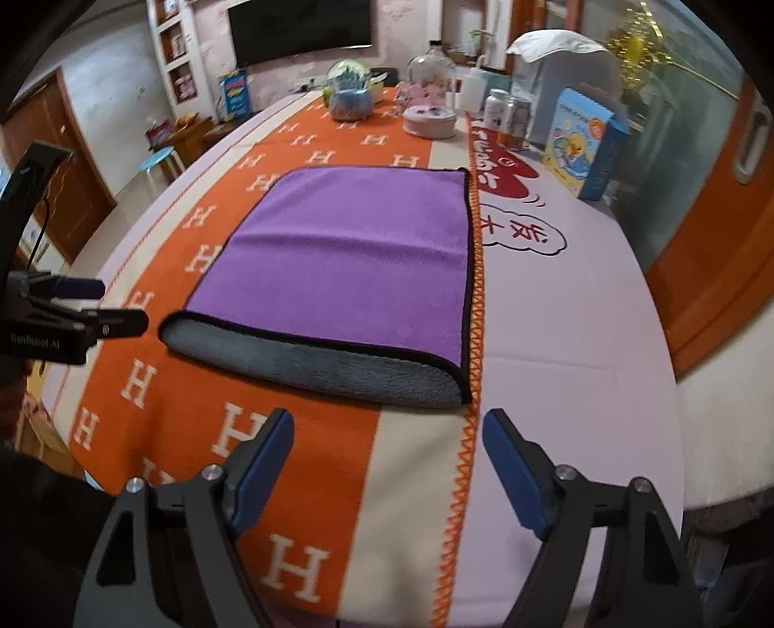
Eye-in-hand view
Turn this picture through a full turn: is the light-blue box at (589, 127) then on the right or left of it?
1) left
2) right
2
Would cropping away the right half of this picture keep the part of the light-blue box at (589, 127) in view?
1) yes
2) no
2
